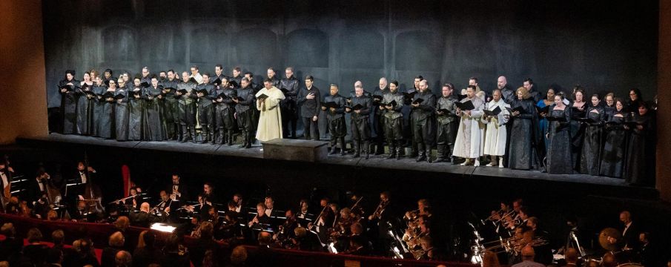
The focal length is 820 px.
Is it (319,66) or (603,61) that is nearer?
(603,61)

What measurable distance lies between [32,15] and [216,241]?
37.1 ft

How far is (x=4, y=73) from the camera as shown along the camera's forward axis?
707 inches

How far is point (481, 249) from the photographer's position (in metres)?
10.6

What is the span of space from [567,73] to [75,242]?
32.7 feet

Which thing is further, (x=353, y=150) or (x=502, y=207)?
(x=353, y=150)

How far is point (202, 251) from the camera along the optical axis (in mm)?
8867

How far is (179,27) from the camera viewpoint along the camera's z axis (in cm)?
1916

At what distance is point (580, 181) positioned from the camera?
1271 centimetres

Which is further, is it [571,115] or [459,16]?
[459,16]

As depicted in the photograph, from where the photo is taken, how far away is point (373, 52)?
17031 mm

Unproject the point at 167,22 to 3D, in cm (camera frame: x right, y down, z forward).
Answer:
(-394, -261, 1928)

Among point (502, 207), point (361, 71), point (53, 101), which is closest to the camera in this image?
point (502, 207)

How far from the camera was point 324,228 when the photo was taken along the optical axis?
11.4 meters

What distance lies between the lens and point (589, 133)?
1312 cm

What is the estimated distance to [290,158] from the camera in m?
14.6

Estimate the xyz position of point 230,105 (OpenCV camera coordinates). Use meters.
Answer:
(-2.07, -0.55, 16.22)

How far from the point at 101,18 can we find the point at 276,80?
616cm

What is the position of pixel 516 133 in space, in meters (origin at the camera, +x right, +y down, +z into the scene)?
(3.02, 0.01, 13.70)

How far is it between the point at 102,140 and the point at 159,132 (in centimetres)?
132

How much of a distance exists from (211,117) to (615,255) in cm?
953

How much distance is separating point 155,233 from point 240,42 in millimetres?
9800

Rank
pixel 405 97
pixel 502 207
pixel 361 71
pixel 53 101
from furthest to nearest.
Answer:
pixel 53 101, pixel 361 71, pixel 405 97, pixel 502 207
